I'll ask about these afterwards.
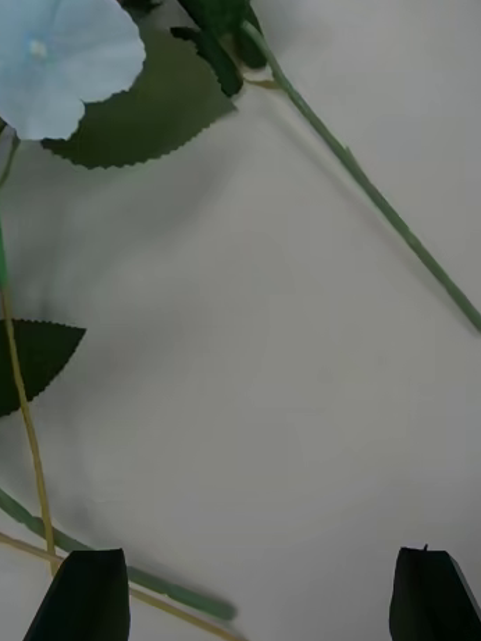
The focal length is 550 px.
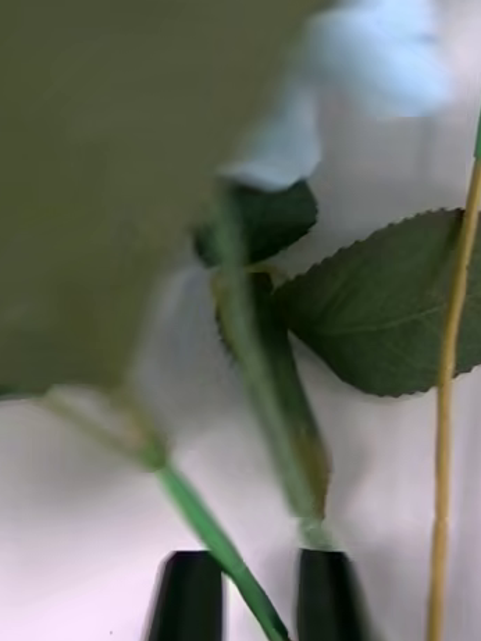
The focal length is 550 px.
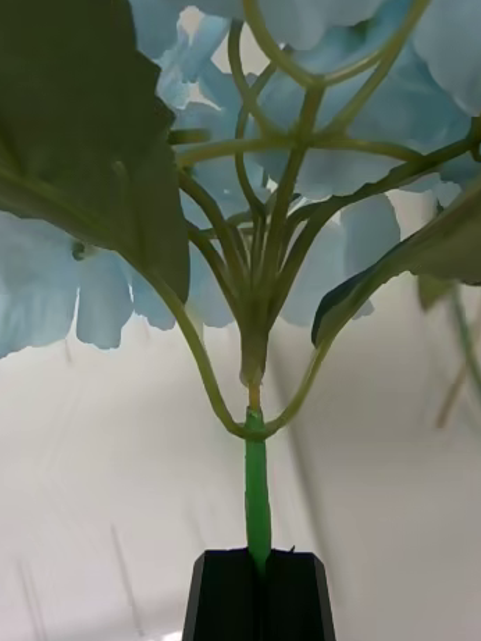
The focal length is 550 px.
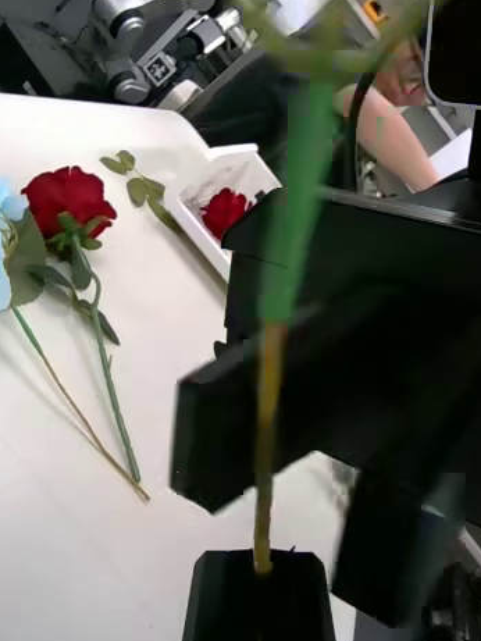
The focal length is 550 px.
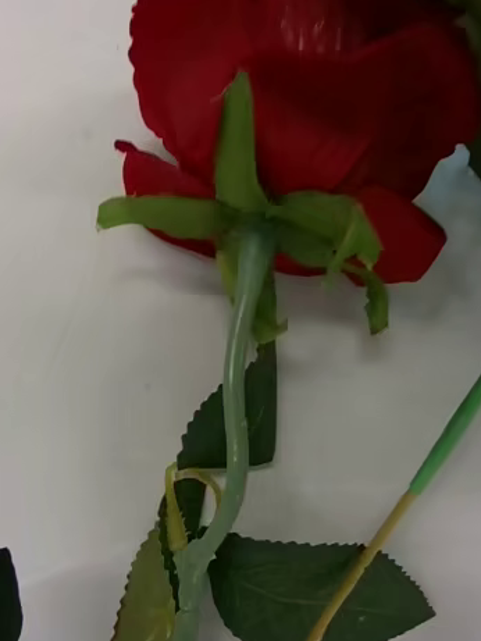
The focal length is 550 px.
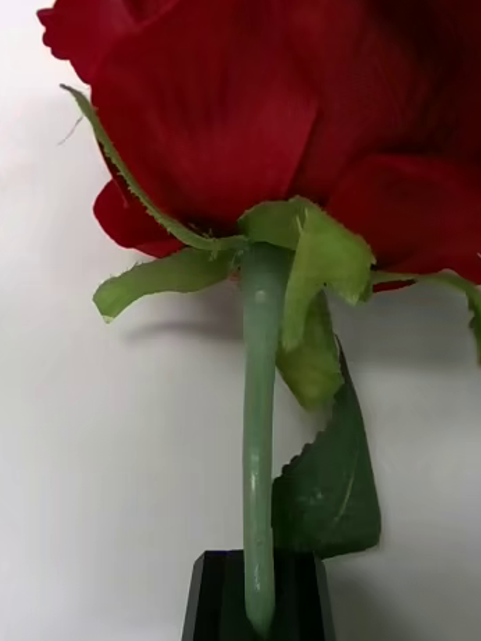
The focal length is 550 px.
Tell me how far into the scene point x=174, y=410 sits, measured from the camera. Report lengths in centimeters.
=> Around 13.1cm.
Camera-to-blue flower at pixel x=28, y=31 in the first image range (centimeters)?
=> Estimated at 17.9cm.
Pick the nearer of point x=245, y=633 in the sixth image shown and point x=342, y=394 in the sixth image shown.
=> Point x=245, y=633 in the sixth image shown is the nearer one.
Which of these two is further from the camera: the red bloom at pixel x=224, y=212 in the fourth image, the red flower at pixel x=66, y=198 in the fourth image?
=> The red bloom is the more distant one.
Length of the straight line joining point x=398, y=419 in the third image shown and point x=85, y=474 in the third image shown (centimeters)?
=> About 21.2cm.
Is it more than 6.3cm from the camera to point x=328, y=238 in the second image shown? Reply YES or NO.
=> YES
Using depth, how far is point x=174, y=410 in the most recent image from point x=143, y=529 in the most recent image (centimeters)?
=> I'd say 2.7cm.
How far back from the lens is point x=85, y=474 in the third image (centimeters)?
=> The depth is 35.7cm.
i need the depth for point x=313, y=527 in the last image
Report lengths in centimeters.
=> 11.6cm or so.
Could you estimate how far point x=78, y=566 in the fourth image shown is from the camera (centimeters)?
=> 38.6cm.
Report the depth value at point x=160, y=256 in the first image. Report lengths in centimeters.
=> 26.8cm or so.
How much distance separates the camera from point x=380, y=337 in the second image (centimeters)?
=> Around 12.6cm.
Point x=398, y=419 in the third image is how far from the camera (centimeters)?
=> It's roughly 38.0cm from the lens.
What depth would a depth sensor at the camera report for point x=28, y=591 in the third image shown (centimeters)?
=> About 35.3cm.
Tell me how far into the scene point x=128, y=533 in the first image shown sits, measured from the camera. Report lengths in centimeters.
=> Around 24.3cm.
